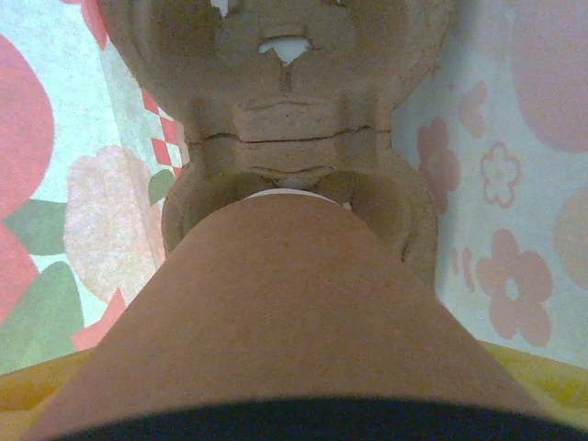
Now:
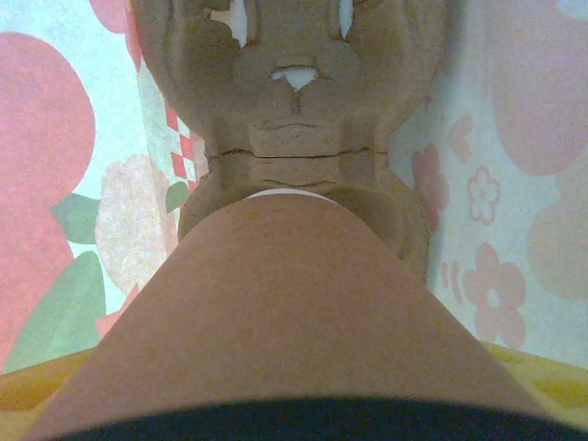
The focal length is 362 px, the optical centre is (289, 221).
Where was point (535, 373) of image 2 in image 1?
on the gripper
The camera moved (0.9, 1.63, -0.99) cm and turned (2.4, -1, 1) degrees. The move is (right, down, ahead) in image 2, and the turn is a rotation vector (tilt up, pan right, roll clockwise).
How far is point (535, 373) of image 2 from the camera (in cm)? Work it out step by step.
In image 1: it moves with the camera, so can't triangulate
Depth ≈ 7.0 cm
